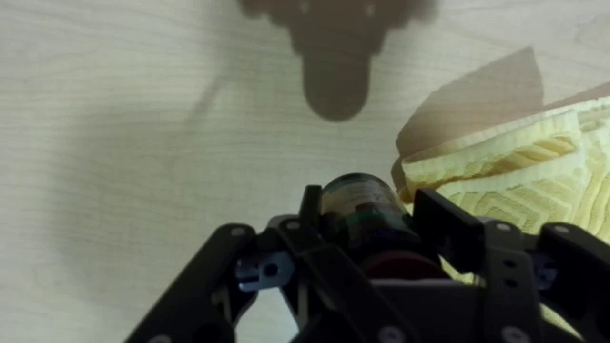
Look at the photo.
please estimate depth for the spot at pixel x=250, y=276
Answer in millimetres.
115
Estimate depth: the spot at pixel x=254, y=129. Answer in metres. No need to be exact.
0.28
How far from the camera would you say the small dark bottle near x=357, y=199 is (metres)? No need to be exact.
0.15
